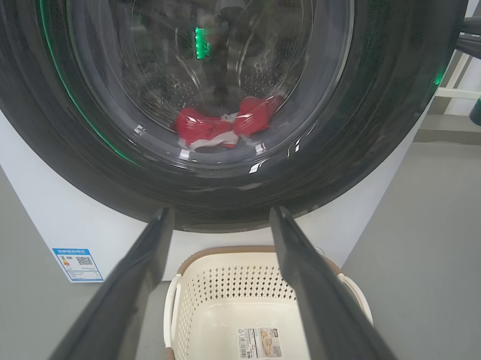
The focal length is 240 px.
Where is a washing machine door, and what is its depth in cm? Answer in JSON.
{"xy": [26, 130], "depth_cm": 25.8}
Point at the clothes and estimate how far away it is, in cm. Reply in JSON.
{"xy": [207, 128], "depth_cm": 38.0}
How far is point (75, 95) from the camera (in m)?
0.276
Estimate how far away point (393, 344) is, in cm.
43.7
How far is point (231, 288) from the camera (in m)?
0.483
